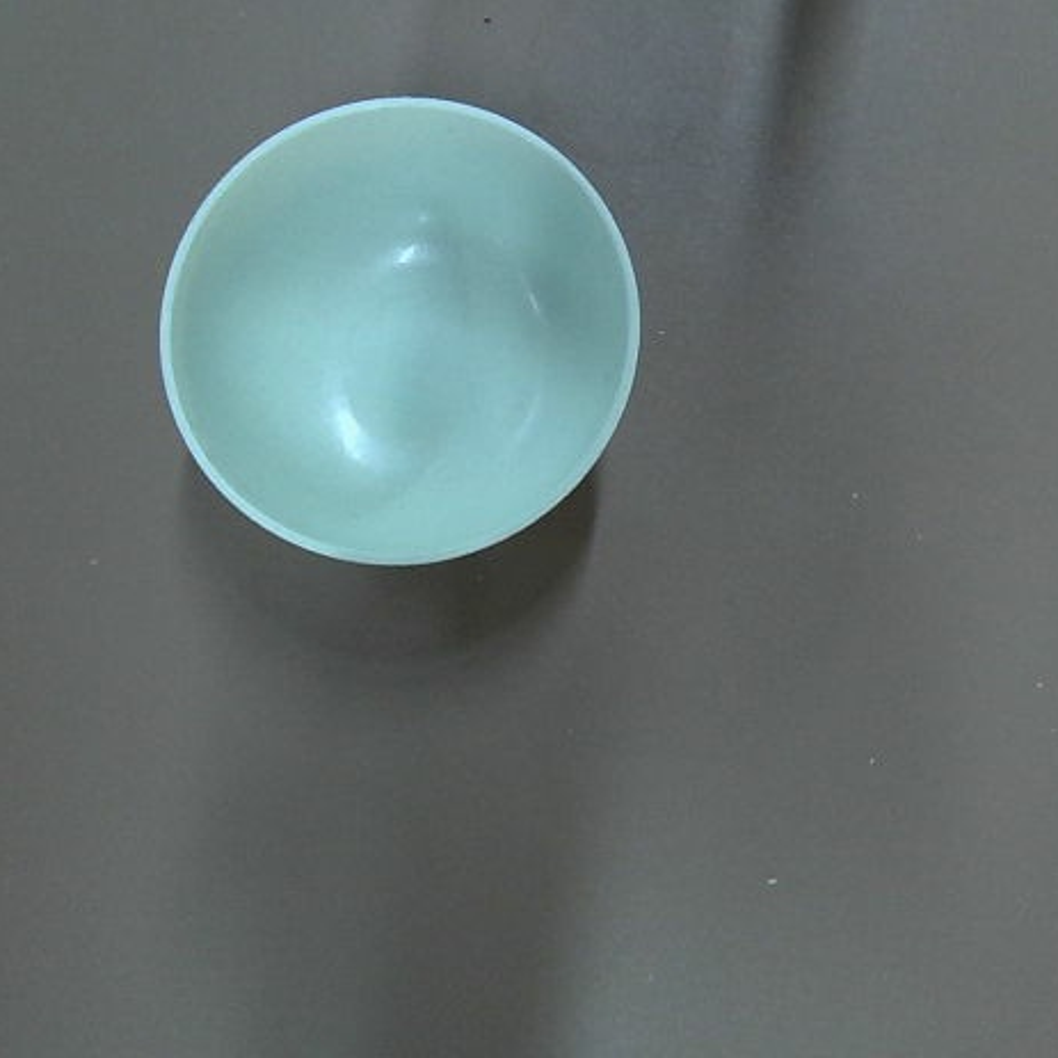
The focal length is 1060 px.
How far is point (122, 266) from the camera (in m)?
0.360
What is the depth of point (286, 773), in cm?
33.8
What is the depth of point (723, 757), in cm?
33.5
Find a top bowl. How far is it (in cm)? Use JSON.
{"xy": [398, 339], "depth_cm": 35.1}
